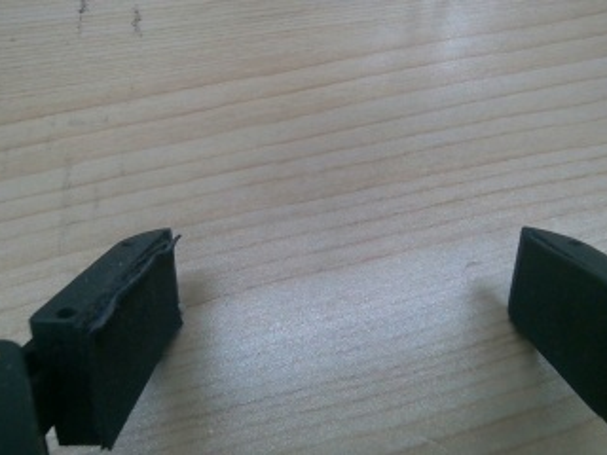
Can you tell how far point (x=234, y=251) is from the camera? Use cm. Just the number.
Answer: 11.3
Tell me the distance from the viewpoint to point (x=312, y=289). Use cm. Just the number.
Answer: 10.9
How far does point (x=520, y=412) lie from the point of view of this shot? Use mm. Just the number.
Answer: 96
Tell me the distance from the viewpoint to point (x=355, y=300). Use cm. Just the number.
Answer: 10.7
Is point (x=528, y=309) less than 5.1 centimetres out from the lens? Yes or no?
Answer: no
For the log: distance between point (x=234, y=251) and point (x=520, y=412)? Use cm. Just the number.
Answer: 8.1
